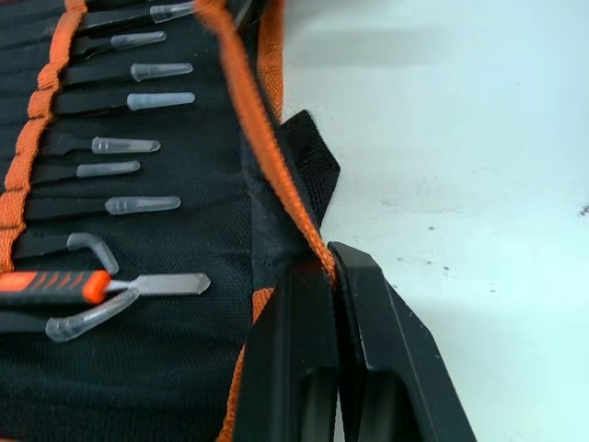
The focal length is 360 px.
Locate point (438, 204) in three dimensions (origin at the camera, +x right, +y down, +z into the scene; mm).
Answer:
(47, -5, 117)

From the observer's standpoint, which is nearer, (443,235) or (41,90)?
(443,235)

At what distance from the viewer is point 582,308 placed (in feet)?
0.32

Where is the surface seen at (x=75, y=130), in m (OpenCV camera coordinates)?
(-0.085, -0.035, 0.140)

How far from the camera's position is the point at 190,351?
3.86 inches

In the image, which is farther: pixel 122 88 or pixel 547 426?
pixel 122 88

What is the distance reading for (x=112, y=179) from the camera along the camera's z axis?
127 mm

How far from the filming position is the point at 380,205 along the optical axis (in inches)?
4.66

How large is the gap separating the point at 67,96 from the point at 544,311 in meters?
0.18

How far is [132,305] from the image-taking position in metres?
0.11

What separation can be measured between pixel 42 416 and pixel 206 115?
103 mm

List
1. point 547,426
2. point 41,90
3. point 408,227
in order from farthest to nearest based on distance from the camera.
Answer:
point 41,90, point 408,227, point 547,426

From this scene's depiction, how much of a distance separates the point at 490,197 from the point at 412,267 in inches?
1.37

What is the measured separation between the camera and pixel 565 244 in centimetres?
10.6

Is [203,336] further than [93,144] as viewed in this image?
No

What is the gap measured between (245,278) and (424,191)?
2.53 inches

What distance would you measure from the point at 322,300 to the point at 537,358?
2.73 inches

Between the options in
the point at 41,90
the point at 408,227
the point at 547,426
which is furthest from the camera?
the point at 41,90

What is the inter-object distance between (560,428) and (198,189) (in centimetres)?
11.9

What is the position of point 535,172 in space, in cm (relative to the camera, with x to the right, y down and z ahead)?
(7.8, -1.6, 11.5)

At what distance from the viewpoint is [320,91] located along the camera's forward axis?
139 millimetres

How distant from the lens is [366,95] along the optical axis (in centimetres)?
13.6

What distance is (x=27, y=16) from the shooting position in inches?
6.71
